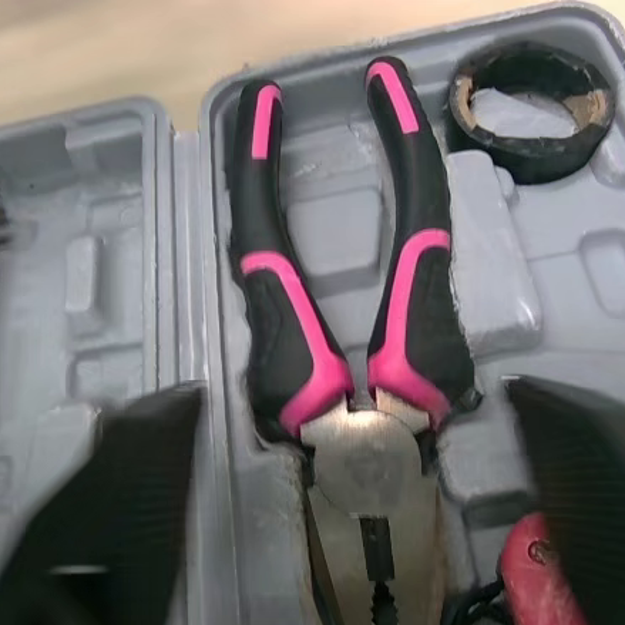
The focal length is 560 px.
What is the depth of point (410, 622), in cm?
10.5
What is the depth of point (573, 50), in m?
0.166
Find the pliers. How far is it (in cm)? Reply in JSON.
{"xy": [376, 541], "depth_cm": 11.2}
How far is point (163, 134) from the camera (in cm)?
16.5
